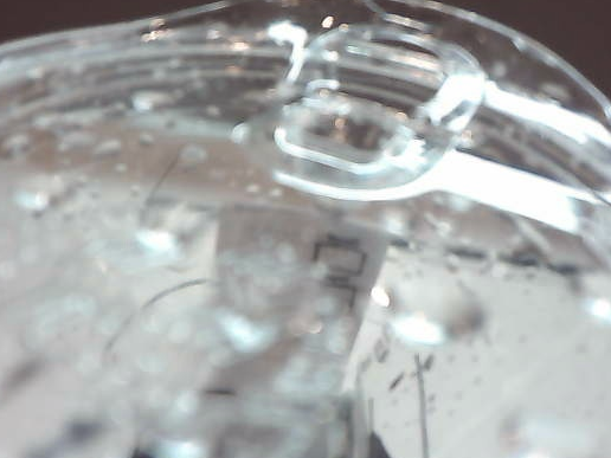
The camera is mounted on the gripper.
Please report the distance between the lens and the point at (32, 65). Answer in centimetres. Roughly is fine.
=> 47 centimetres
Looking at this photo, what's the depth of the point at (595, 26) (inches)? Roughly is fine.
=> 16 inches
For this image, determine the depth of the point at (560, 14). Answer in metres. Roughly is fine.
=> 0.42 metres
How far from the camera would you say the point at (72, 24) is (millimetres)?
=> 467 millimetres
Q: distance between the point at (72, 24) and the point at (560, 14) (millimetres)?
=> 397 millimetres
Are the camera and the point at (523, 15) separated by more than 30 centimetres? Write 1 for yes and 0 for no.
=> 1
